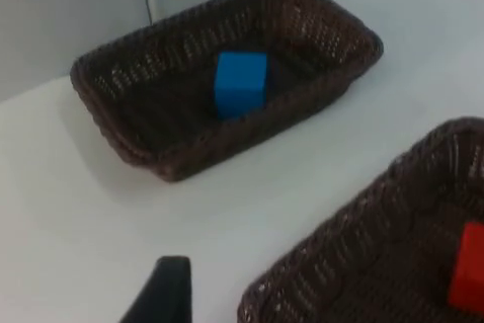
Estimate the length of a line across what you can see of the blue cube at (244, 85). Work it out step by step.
Real size ≈ 4.9 cm
Opposite edges: (215, 85), (264, 85)
Size in pixels = 264 - 215 = 49 px
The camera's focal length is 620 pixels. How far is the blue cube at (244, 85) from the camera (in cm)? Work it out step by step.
Depth = focal length * real size / size in pixels = 620 * 4.9 / 49 = 62.0 cm
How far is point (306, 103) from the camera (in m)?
0.612
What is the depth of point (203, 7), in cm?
70.4
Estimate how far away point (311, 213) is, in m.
0.578
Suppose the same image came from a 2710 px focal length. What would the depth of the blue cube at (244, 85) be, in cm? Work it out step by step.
Depth = focal length * real size / size in pixels = 2710 * 4.9 / 49 = 271.0 cm
